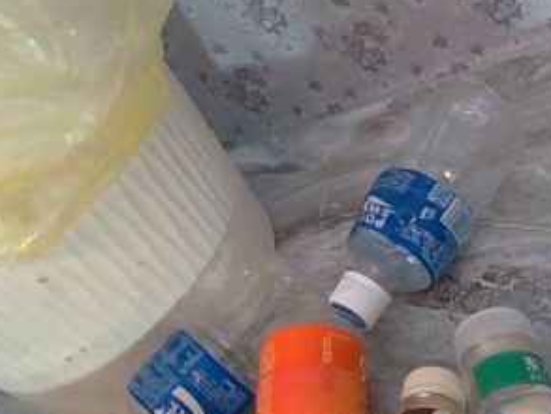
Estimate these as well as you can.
Which is the far one, the spot at pixel (429, 64) or the spot at pixel (527, 285)?
The spot at pixel (429, 64).
Which is nearer in depth, the blue-label bottle located at (407, 222) or the spot at pixel (337, 63)?
The blue-label bottle located at (407, 222).
Can you tell how far the spot at pixel (269, 23) is from the camera?
0.607 metres.
How much more distant than the spot at pixel (425, 253) is the spot at pixel (358, 51)?
0.204 metres.
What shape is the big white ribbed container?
Round, like a tapered cylinder
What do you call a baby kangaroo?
A joey
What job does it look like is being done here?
Probably collecting or sorting plastic bottles
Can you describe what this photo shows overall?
Several plastic bottles with differently coloured labels lie on a grey, stained-looking surface. On the left is a white ribbed container with a yellowish translucent bag over its top. A pale covering with a floral pattern is visible at the back.
